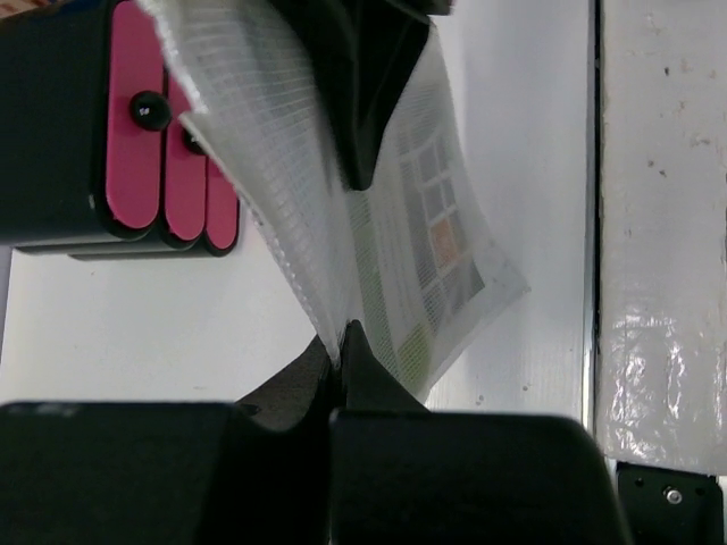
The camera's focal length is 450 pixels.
Compute the depth of the spot at pixel (581, 251) in camera coordinates.
1: 61.0 centimeters
2: 38.1 centimeters
3: 23.8 centimeters
Answer: 2
Compute the depth of the spot at pixel (31, 69) in camera coordinates.
1: 78.7 centimeters
2: 51.9 centimeters
3: 34.3 centimeters
4: 119.3 centimeters
Answer: 3
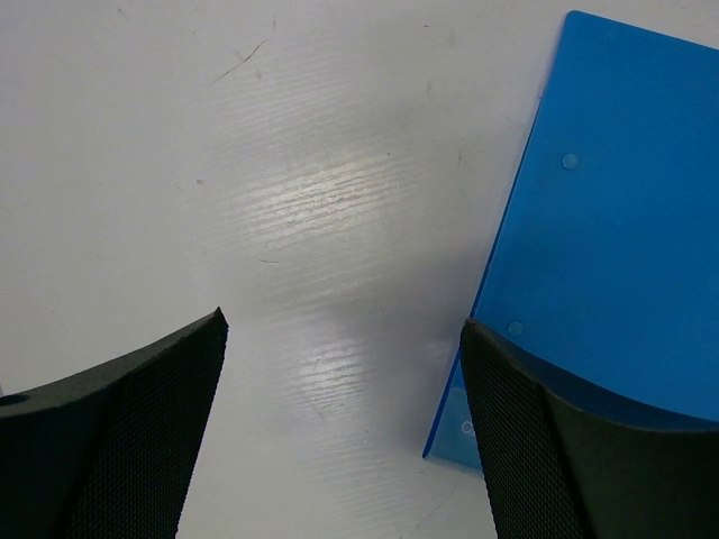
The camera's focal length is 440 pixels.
Compute the depth of the spot at pixel (208, 327) in camera coordinates.
1: 13.5 centimeters
2: 7.7 centimeters
3: 4.4 centimeters
Answer: 1
Compute the depth of the spot at pixel (322, 220) in camera coordinates.
1: 9.8 centimeters
2: 15.2 centimeters
3: 6.3 centimeters
4: 23.6 centimeters
Answer: 4
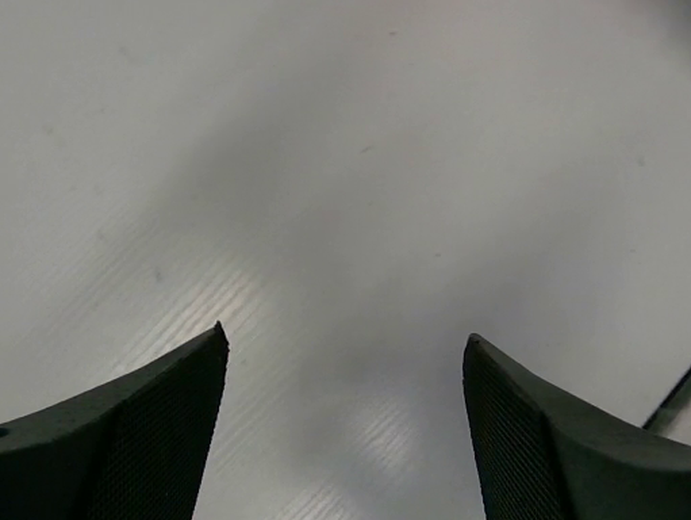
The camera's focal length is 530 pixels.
Compute the depth of the spot at pixel (422, 272) in camera coordinates.
1: 31.5 centimeters
2: 57.7 centimeters
3: 105.6 centimeters
Answer: 1
Compute the depth of the spot at pixel (45, 451) in camera coordinates.
1: 7.0 centimeters
2: 4.9 centimeters
Answer: 1
